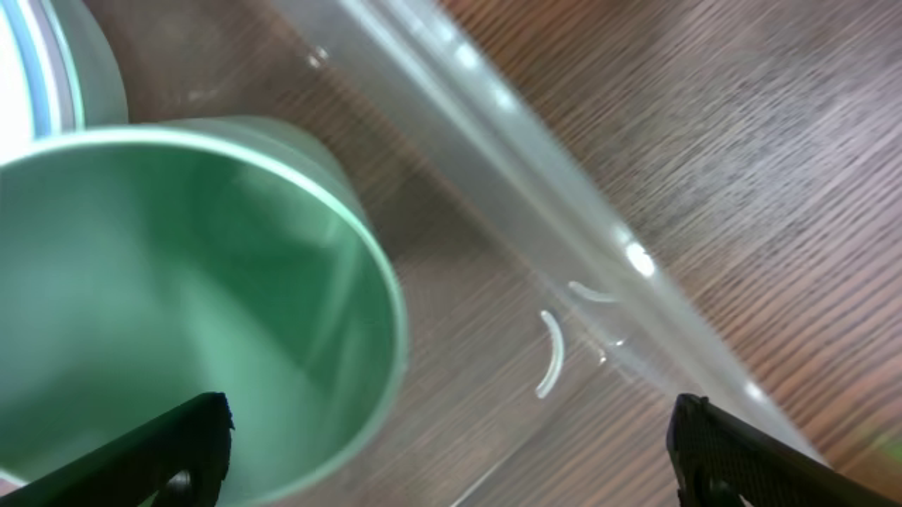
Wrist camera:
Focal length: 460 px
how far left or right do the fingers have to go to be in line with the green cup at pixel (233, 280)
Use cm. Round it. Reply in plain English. To line the gripper up with the green cup at pixel (233, 280), it needs to move 7cm to the left.
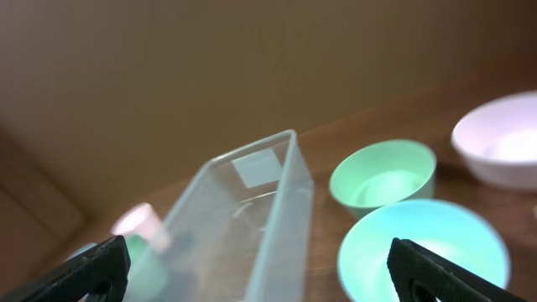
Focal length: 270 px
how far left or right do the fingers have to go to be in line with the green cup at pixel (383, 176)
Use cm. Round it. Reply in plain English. To line the gripper up with the green cup at pixel (383, 176), it needs to move 16cm to the right.
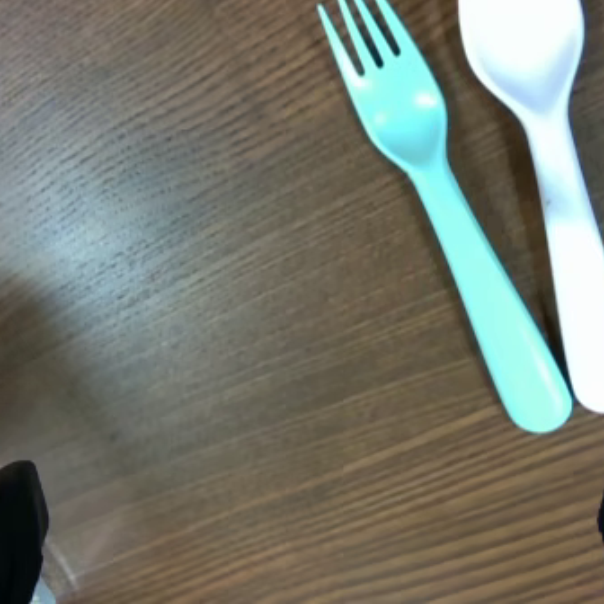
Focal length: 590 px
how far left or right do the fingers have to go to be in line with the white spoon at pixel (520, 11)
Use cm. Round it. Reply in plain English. To line the gripper up with the white spoon at pixel (520, 11), it needs to move 5cm to the right.
